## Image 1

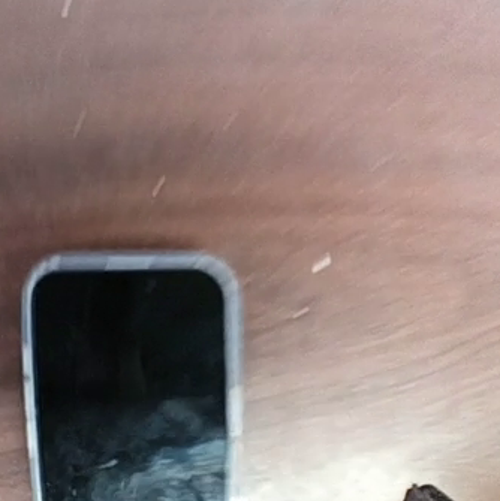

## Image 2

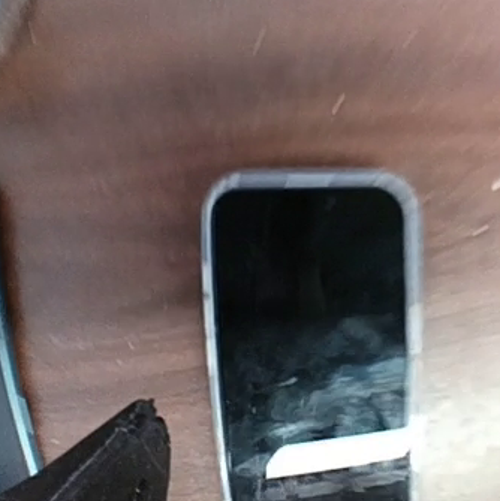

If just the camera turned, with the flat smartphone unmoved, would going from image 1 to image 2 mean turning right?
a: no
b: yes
a
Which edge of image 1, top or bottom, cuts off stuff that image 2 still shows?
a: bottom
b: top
a
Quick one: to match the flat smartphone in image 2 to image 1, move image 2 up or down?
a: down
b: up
a
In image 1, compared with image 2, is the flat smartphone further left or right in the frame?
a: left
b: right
a
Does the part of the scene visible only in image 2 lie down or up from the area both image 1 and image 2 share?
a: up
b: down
b
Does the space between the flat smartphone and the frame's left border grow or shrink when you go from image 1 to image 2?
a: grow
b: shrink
a
